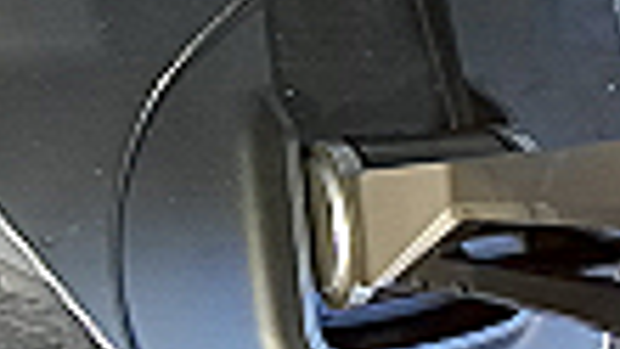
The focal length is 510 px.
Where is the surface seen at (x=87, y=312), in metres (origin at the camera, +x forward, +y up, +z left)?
(0.365, -0.100, 0.161)

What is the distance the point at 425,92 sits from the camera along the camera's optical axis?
516mm

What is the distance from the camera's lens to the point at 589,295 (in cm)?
24.0

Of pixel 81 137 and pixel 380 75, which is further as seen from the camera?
pixel 380 75

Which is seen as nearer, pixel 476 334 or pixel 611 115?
pixel 476 334

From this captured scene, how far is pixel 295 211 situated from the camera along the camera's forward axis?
397 mm

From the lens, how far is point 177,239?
392mm

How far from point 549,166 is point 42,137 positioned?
343 mm

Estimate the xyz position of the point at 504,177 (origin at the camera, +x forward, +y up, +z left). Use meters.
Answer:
(0.227, -0.001, -0.087)

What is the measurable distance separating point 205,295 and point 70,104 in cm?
18.0

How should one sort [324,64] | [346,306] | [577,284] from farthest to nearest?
[324,64] → [346,306] → [577,284]

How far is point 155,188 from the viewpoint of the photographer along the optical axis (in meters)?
0.393

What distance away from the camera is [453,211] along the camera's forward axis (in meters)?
0.262

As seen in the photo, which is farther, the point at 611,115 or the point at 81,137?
the point at 611,115

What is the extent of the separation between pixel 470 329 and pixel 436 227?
0.199m

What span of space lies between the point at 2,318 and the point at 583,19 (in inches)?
30.17

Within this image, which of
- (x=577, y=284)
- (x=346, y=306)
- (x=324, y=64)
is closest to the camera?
(x=577, y=284)

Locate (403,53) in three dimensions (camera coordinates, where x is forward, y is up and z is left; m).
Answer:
(0.521, 0.124, -0.095)

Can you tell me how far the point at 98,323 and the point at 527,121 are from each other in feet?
1.427

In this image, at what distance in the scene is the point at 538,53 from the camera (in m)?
0.538

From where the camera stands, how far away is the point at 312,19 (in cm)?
50.3

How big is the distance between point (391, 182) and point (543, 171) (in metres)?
0.105

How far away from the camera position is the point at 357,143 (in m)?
0.376
